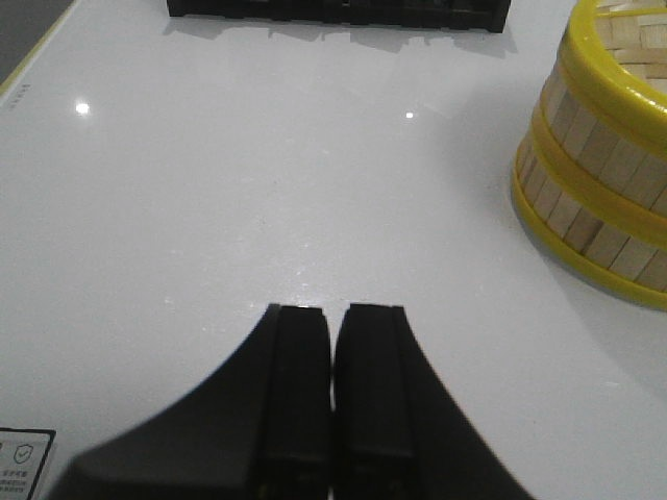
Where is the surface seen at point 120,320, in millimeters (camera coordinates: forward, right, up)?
(346, -144, -63)

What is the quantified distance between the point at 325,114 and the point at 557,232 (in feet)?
0.799

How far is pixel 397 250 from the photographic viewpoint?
15.47 inches

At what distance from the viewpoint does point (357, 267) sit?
0.381 meters

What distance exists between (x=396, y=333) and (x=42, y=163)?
0.442 m

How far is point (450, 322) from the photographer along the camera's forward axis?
13.87 inches

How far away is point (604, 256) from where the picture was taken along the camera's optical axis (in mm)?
360

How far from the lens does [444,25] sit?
2.032 ft

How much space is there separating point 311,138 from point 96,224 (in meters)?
0.200

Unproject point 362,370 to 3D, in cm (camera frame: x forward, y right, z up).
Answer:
(9.2, 0.5, -2.6)

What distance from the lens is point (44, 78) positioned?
21.02 inches

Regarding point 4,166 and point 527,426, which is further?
point 4,166

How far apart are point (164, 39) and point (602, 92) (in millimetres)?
476

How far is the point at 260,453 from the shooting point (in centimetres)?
7.2

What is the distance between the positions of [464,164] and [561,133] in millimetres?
113

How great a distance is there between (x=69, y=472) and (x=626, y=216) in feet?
1.145

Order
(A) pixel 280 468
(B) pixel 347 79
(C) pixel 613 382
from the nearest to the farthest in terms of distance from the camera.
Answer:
1. (A) pixel 280 468
2. (C) pixel 613 382
3. (B) pixel 347 79

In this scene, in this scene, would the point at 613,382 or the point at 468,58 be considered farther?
the point at 468,58

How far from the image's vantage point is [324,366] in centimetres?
9.4

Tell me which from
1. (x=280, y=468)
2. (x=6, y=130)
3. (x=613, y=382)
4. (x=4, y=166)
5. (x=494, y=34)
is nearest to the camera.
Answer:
(x=280, y=468)

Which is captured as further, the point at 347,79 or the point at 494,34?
the point at 494,34

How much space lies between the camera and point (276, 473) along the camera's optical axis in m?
0.074

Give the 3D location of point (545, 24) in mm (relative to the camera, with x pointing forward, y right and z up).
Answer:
(640, 262, 251)
